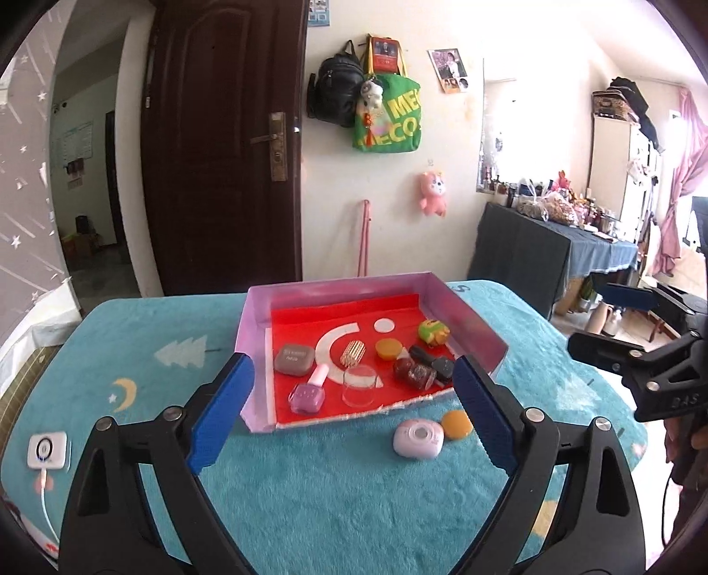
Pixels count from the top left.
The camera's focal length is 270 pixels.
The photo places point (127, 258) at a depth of 2329 mm.
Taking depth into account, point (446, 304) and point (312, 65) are 1212 mm apart.
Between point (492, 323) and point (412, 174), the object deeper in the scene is point (412, 174).
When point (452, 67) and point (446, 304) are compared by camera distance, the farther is point (452, 67).
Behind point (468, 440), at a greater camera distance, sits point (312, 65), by 715 mm.
